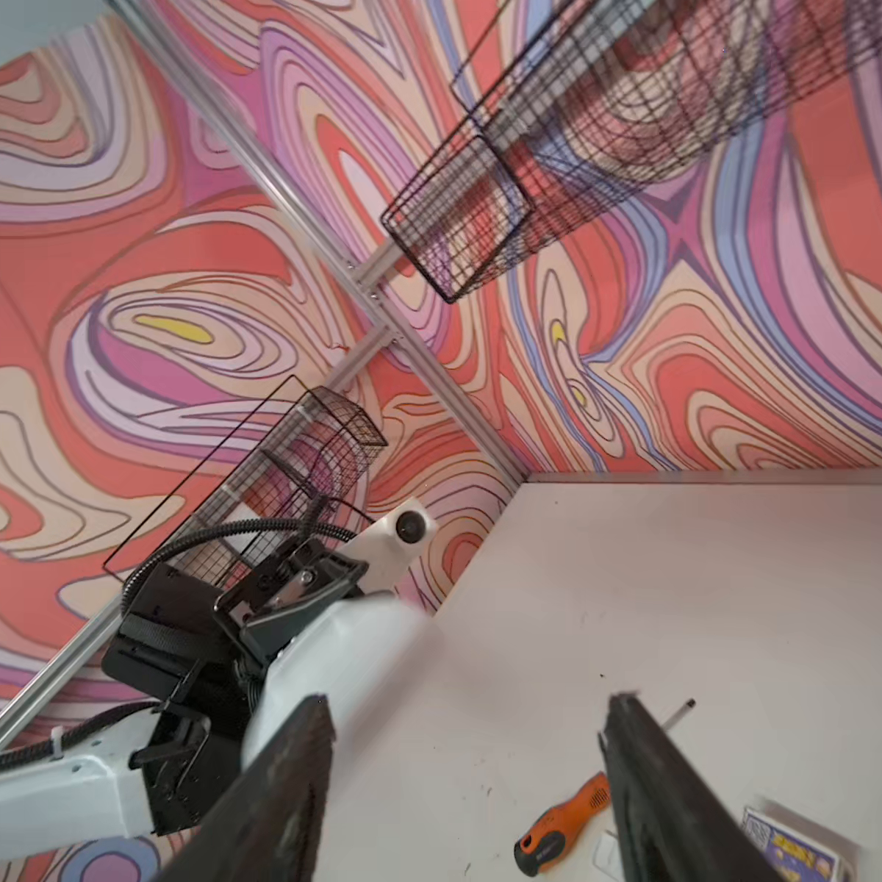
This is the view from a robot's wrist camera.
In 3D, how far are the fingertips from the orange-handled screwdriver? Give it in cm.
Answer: 41.9
